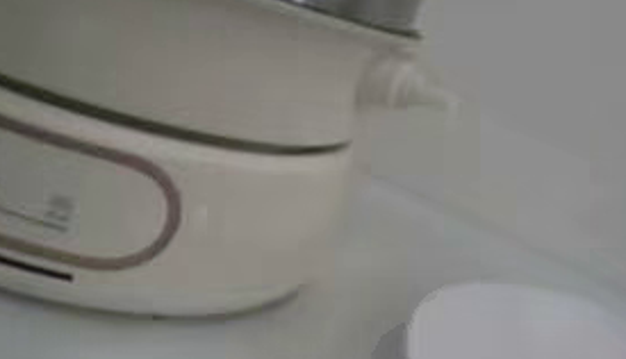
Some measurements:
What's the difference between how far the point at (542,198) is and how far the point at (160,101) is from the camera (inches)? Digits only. 15.0
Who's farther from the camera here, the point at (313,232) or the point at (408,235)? point at (408,235)
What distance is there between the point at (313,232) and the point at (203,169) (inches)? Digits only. 3.4
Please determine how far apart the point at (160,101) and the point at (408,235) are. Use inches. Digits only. 13.3
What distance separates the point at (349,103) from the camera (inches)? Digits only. 13.8
